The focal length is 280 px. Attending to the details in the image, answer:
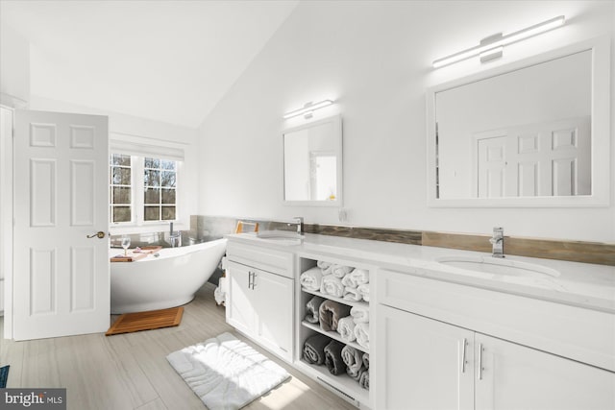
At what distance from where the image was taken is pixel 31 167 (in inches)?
94.5

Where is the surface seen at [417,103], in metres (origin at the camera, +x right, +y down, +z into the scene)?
(0.74, -0.68, 1.87)

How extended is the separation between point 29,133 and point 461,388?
354 centimetres

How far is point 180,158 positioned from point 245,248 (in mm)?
2515

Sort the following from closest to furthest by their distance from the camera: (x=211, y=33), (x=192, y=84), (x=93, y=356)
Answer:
1. (x=93, y=356)
2. (x=211, y=33)
3. (x=192, y=84)

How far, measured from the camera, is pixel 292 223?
9.00 feet

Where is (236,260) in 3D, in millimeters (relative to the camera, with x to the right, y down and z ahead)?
(-605, 478, 2396)

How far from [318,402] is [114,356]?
5.22 ft

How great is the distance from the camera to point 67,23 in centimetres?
241

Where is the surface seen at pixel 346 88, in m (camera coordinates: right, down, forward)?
(0.32, -0.96, 2.30)

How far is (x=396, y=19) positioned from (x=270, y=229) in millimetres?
2108

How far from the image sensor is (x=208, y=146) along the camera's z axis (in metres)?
4.07

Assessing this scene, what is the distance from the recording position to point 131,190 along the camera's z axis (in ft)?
12.5

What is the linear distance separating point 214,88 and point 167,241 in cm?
219

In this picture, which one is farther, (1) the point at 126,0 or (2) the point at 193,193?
(2) the point at 193,193

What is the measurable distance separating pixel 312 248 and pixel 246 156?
189cm

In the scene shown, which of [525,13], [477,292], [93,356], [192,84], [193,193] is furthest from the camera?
[193,193]

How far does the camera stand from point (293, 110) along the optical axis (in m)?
2.69

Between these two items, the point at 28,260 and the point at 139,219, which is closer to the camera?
the point at 28,260

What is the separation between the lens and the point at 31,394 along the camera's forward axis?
1.65 meters

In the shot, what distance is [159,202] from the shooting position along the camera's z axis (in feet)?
13.2

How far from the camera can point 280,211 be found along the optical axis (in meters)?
2.90

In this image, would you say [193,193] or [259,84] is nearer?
[259,84]
